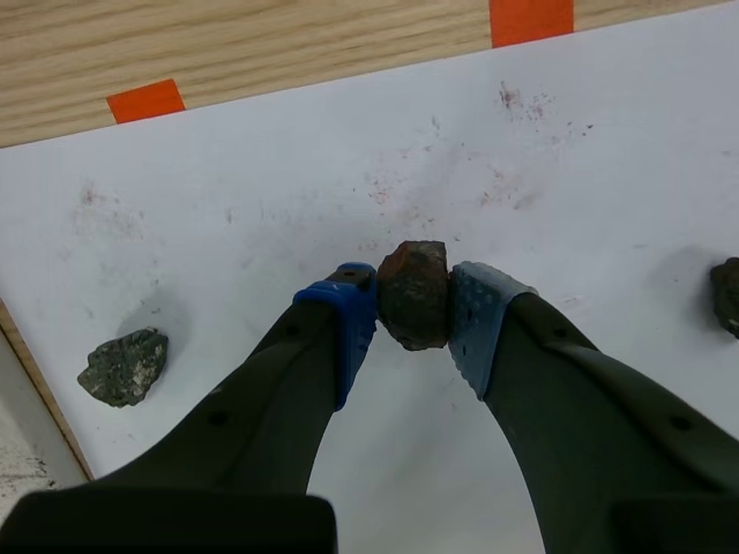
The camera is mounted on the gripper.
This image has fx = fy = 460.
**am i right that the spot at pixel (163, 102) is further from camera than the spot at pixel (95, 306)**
Nope.

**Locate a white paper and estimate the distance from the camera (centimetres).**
(289, 173), 12.8 centimeters

